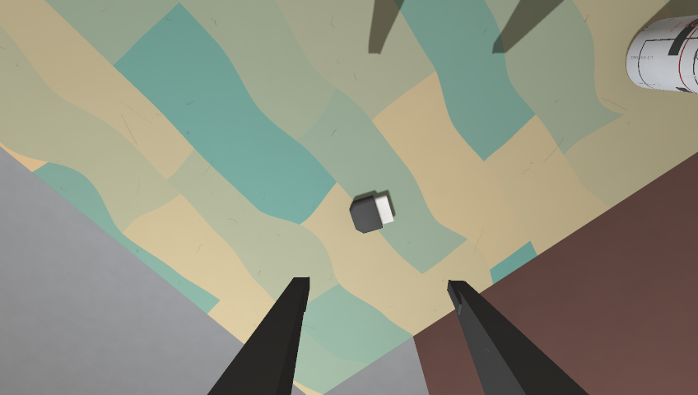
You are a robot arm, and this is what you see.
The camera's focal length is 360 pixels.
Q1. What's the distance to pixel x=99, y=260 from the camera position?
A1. around 1.326 m

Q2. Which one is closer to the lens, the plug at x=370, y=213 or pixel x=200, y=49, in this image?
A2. pixel x=200, y=49

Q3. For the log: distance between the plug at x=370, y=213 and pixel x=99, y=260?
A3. around 1.387 m

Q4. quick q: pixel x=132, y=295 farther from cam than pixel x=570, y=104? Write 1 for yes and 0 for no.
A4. 1

